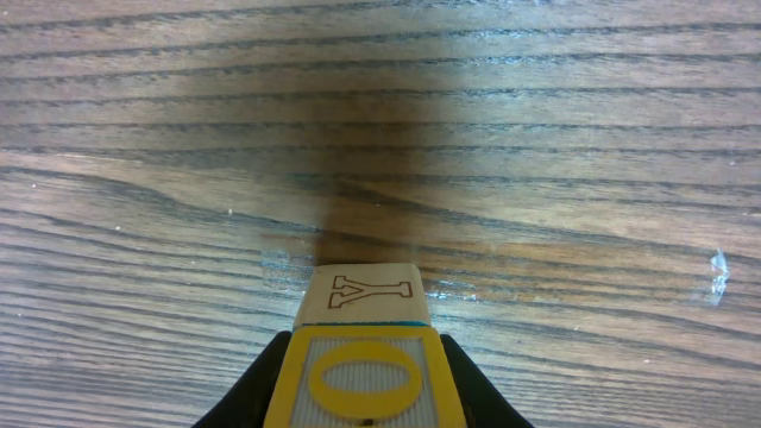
<question>What horizontal-and-vertical displacement aligns the gripper with the pale wooden cube located at (358, 293)? A rough figure will do. Tell me briefly.</question>
<answer>About 4 mm left and 14 mm up.</answer>
<question>Depth to the pale wooden cube located at (358, 293), please. A rough figure will do. Tell me briefly.</question>
<answer>Maybe 94 mm.</answer>
